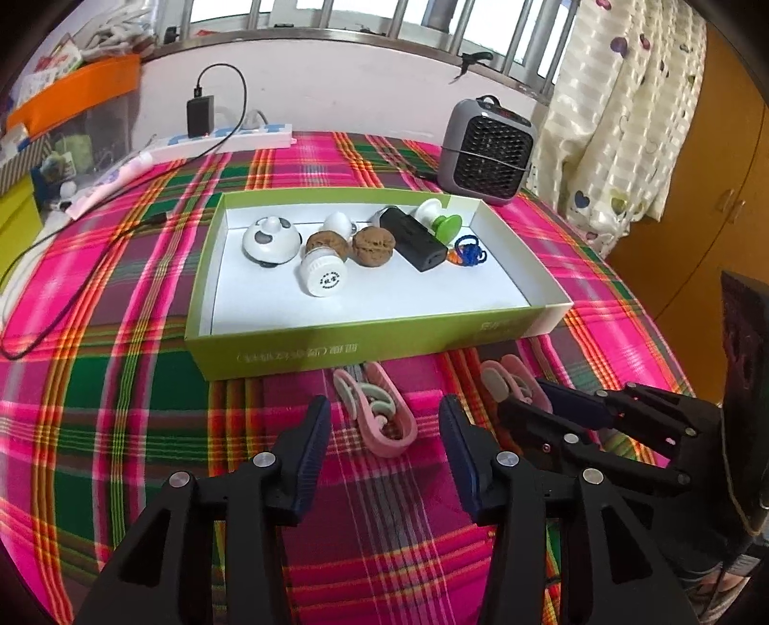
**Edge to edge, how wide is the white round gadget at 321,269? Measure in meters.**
0.027 m

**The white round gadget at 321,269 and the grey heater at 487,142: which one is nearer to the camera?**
the white round gadget

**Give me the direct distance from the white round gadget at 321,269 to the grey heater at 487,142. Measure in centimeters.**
26.9 cm

